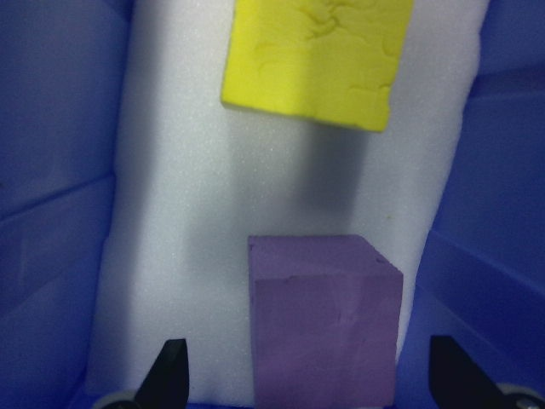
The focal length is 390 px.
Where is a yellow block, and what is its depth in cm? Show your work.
Location: (318, 60)
Edge pixels: (231, 37), (397, 66)
Span in pixels = √((397 - 231)² + (66 - 37)²) = 169 px
Real span ≈ 5.9 cm
Distance from the camera = focal length × real span / span in pixels = 390 × 5.9 / 169 = 13.6 cm
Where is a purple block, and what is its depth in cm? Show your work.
Location: (326, 293)
Edge pixels: (251, 323), (398, 321)
Span in pixels = √((398 - 251)² + (323 - 321)²) = 147 px
Real span ≈ 5.9 cm
Distance from the camera = focal length × real span / span in pixels = 390 × 5.9 / 147 = 15.7 cm
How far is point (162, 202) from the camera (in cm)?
20.0
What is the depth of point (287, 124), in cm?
20.0
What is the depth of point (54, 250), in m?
0.149
